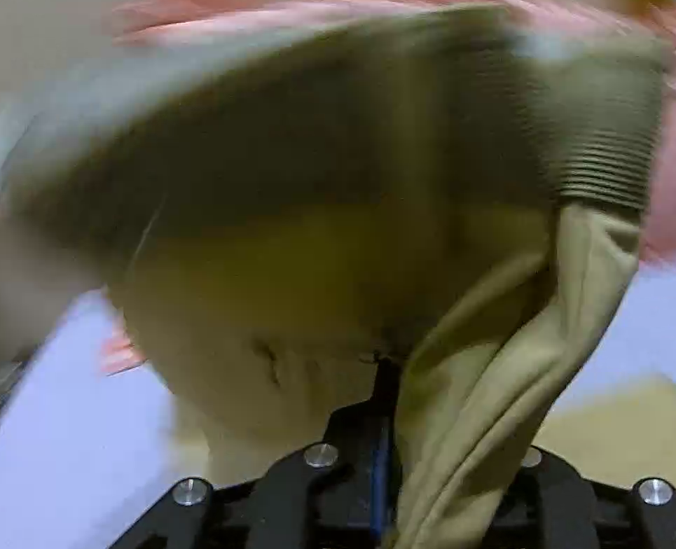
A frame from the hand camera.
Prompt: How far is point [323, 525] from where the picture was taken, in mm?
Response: about 67 mm

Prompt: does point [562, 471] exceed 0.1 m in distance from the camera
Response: no

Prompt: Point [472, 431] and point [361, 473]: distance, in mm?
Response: about 25 mm

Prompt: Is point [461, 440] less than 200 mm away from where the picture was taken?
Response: yes

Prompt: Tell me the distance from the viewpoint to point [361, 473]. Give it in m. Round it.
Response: about 0.08 m

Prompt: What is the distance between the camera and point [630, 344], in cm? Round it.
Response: about 33 cm

